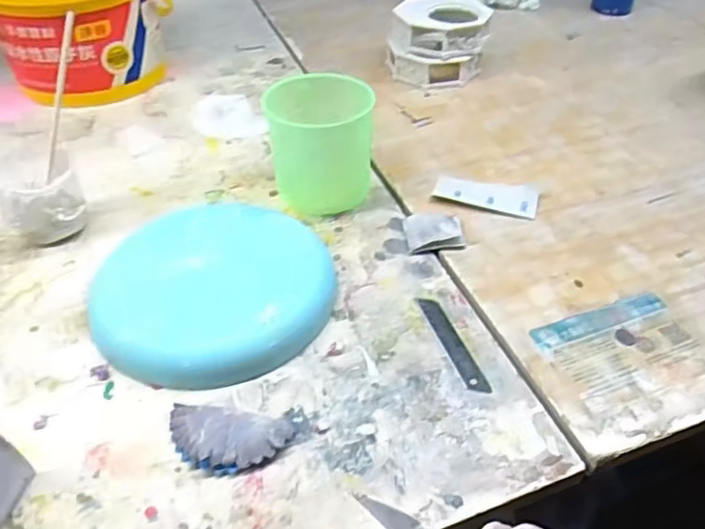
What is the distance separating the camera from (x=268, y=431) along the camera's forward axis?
38.7 cm

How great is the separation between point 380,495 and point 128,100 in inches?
22.77

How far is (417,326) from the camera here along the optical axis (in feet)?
1.52

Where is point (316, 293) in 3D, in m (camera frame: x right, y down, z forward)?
(-0.028, 0.023, 0.468)

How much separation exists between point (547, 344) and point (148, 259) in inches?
12.33

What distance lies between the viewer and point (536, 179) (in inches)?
23.77

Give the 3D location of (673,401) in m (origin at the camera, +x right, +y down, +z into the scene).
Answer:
(0.219, 0.093, 0.406)

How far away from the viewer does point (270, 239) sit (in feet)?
1.62

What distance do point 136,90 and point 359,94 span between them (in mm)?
352

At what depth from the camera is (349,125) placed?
0.54 meters

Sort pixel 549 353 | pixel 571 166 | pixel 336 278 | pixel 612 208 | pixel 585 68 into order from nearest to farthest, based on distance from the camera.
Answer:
pixel 549 353, pixel 336 278, pixel 612 208, pixel 571 166, pixel 585 68

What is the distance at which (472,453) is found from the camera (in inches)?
15.11

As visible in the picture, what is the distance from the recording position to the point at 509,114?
27.98 inches

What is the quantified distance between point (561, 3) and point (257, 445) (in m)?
0.88

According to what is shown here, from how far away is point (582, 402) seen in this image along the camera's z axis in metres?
0.41

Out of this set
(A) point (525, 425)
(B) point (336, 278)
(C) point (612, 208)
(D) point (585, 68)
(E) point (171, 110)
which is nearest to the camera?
(A) point (525, 425)

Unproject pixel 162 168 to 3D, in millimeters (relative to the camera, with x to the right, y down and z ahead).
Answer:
(-194, -98, 631)

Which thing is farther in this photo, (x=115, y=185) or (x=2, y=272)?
(x=115, y=185)

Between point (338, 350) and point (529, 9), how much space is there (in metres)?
0.74

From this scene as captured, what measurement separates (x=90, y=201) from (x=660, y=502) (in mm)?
1176

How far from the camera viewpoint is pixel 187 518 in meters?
0.36

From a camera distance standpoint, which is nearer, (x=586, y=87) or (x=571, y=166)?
(x=571, y=166)

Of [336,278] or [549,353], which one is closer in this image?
[549,353]
